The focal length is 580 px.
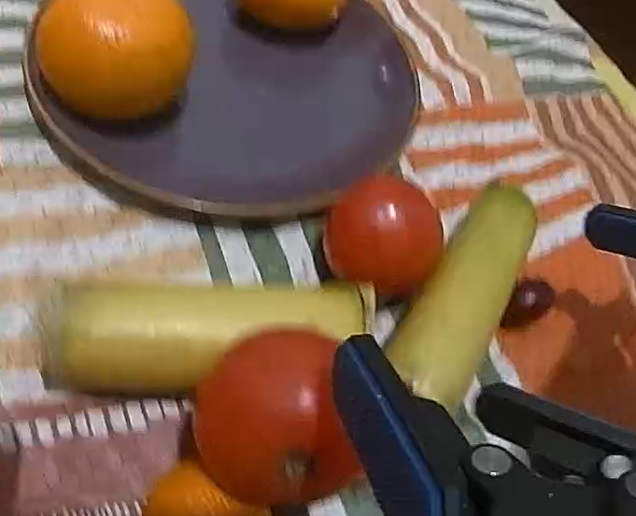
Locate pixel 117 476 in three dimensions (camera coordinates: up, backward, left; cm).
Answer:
(-7.2, -16.7, 6.0)

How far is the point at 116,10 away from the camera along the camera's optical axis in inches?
7.91

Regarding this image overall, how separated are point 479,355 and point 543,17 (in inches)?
13.83

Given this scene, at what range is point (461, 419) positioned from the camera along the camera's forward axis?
210 mm

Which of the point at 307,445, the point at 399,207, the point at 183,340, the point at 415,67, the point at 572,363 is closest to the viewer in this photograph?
the point at 307,445

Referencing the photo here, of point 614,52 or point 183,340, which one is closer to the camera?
point 183,340

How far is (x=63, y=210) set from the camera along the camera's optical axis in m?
0.21

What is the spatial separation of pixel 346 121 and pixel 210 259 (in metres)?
0.10

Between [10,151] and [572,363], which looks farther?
[572,363]

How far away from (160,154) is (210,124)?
0.03 metres

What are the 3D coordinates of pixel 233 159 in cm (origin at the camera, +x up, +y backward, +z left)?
(4.2, -24.2, 3.6)

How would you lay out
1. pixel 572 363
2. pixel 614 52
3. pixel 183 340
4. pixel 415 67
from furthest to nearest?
1. pixel 614 52
2. pixel 415 67
3. pixel 572 363
4. pixel 183 340

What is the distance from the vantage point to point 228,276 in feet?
0.70

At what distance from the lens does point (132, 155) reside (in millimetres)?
221

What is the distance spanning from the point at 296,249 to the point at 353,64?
0.12 m

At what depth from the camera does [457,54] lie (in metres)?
0.34

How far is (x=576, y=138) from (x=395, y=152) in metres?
0.17

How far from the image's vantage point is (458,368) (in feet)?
0.63

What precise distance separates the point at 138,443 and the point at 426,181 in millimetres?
173

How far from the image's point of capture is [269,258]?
0.22m

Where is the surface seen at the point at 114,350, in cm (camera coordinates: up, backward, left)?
(-2.9, -16.4, 6.0)

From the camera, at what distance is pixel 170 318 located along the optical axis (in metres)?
0.17

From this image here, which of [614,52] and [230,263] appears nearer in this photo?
[230,263]
